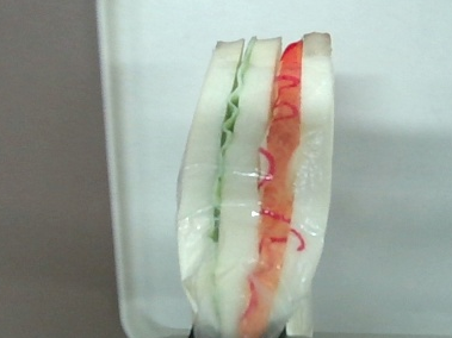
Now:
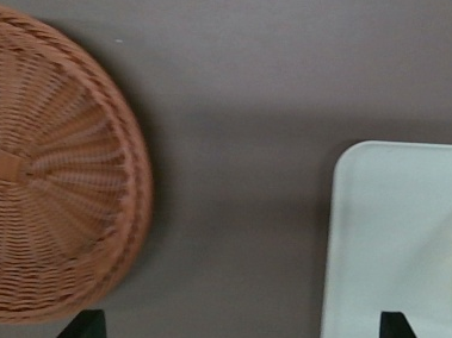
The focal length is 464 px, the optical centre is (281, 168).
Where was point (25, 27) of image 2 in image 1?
out of view
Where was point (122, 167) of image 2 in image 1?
out of view
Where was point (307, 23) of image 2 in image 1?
out of view
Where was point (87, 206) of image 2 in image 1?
out of view
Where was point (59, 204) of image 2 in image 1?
out of view
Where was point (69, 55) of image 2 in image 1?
out of view
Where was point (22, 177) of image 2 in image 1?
out of view
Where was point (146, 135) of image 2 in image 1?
out of view
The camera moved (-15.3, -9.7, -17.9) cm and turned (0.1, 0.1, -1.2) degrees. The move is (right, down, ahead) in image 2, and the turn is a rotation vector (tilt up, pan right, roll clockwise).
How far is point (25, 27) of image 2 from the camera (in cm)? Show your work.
Same point in image 1: out of view, so can't triangulate
Estimated depth: about 36.5 cm
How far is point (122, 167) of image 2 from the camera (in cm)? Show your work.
Same point in image 1: out of view, so can't triangulate
Estimated depth: about 43.6 cm
